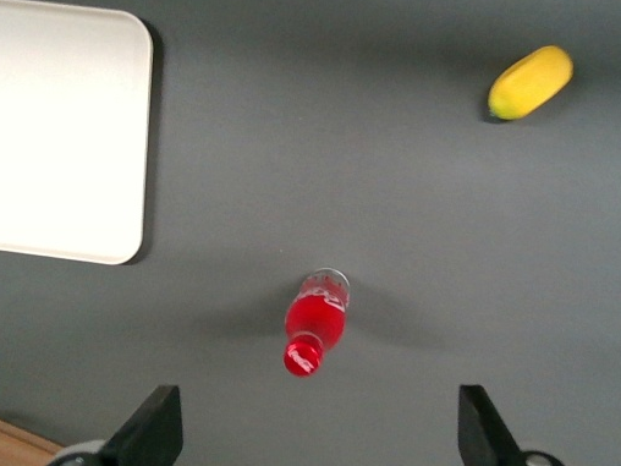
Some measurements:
Say whether pixel (160, 351) is located less than 0.3 m from the camera that shot this.
No
how far away is pixel (347, 393) from the camera in this shot
Measure in meters. Roughly is fine.
Around 0.54 m
Would pixel (282, 340) be farther from the viewpoint than pixel (147, 428)?
Yes
Please determine how far apart pixel (347, 393) and pixel (160, 351) are. Measure in meters. Roughly is fine.
Around 0.22 m
